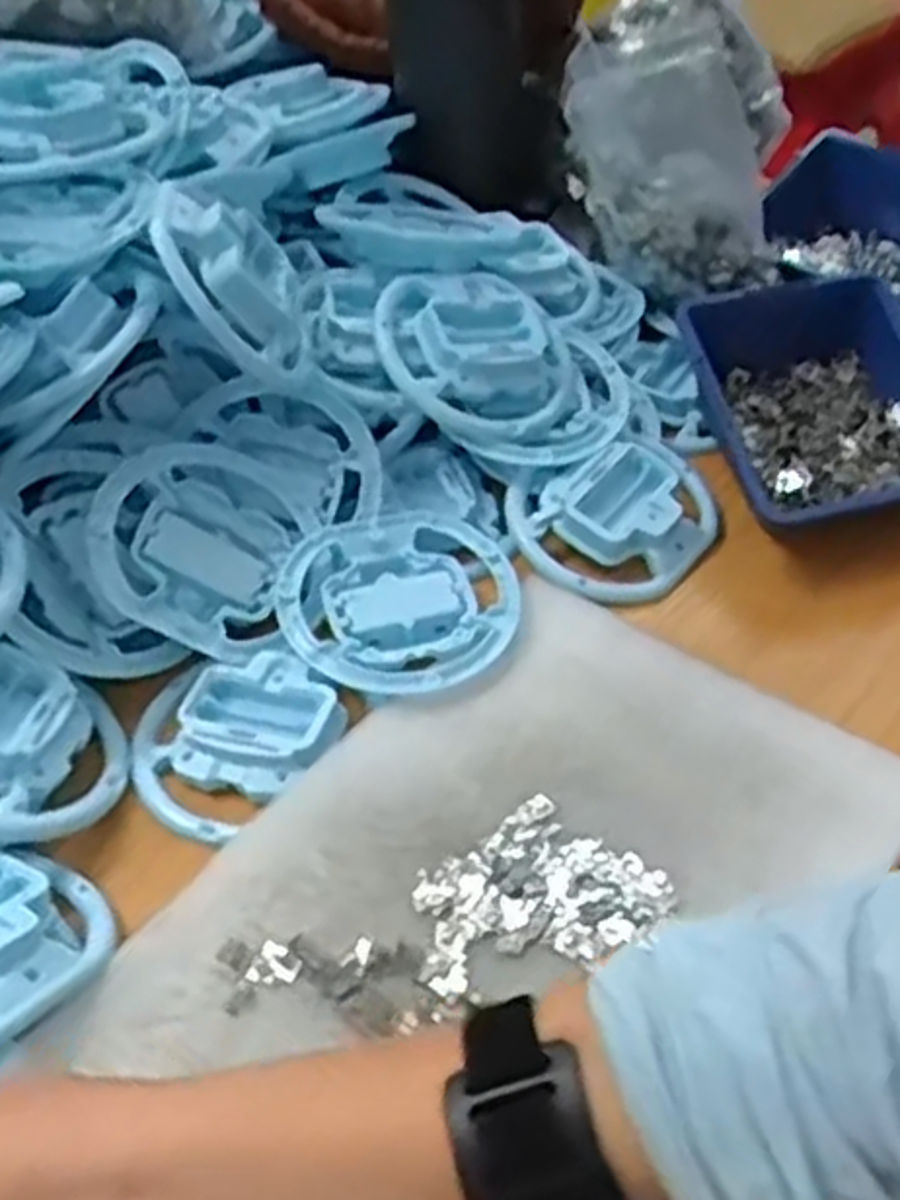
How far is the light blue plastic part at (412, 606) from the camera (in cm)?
54.2
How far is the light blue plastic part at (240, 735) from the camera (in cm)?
49.9
